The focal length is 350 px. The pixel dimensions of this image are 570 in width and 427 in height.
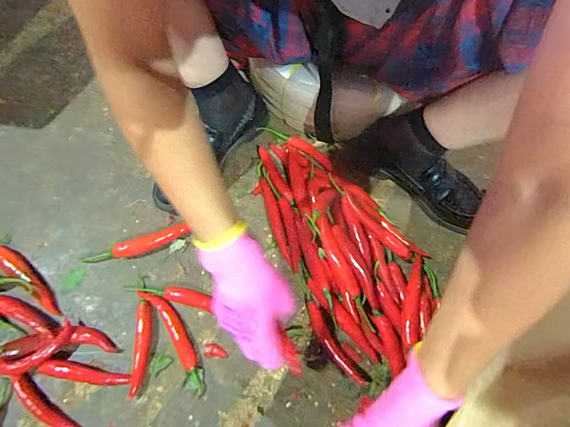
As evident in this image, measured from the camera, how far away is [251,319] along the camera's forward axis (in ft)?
1.217

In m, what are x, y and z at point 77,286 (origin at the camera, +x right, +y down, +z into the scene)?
(-0.300, 0.104, 0.520)

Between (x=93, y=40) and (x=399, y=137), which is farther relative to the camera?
(x=399, y=137)

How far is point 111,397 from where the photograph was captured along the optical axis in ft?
1.549

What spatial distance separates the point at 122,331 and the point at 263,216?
0.254m

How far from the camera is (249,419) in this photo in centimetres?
47.1

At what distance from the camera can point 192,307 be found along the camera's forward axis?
20.15 inches

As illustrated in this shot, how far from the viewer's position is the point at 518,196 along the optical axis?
0.833 feet

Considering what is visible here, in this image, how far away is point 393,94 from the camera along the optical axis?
502 mm

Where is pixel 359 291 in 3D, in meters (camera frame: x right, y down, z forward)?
(0.101, 0.105, 0.487)

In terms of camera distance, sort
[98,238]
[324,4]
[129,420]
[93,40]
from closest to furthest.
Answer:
[93,40], [324,4], [129,420], [98,238]

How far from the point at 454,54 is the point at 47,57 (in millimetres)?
717

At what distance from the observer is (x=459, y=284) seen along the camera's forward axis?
302mm

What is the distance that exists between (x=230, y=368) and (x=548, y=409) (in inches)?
13.70

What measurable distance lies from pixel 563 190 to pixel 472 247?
7.9cm

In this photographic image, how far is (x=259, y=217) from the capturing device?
0.558 metres

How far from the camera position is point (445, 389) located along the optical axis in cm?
30.5

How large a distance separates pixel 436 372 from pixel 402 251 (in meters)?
0.225

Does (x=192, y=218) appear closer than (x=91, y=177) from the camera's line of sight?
Yes

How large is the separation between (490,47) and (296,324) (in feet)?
1.340

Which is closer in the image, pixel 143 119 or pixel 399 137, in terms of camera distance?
pixel 143 119

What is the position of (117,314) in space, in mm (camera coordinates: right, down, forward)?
(-235, 140, 506)

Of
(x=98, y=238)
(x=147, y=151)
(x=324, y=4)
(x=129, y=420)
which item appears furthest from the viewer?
(x=98, y=238)
